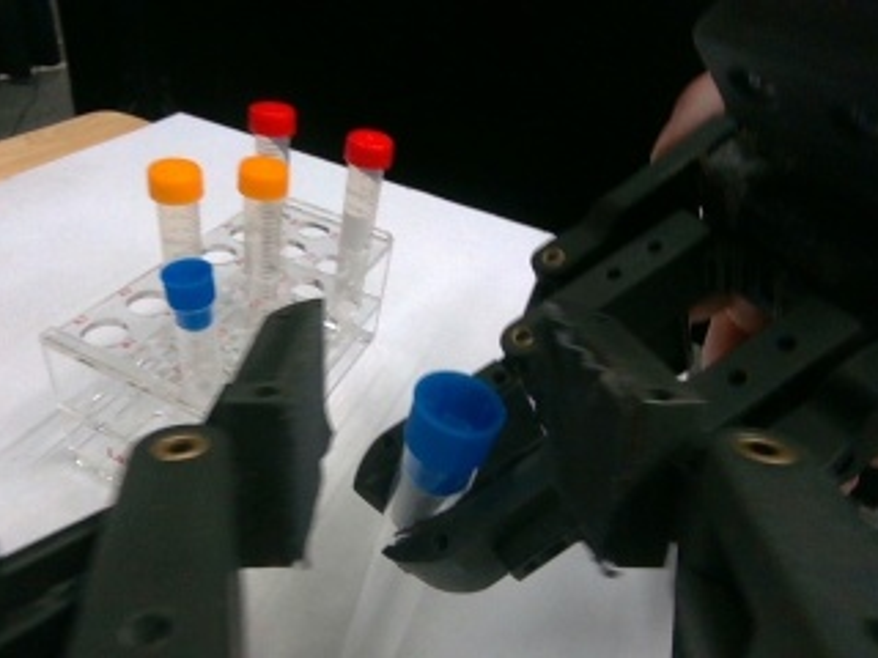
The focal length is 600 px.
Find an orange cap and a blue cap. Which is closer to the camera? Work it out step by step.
Orange cap: at (174, 171), depth ≈ 23.2 cm
Blue cap: at (456, 418), depth ≈ 10.8 cm
Compare the depths: 10.8 < 23.2
Closer to the camera: blue cap
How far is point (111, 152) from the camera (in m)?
0.505
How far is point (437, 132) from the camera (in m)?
0.931
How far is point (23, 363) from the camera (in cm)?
30.6
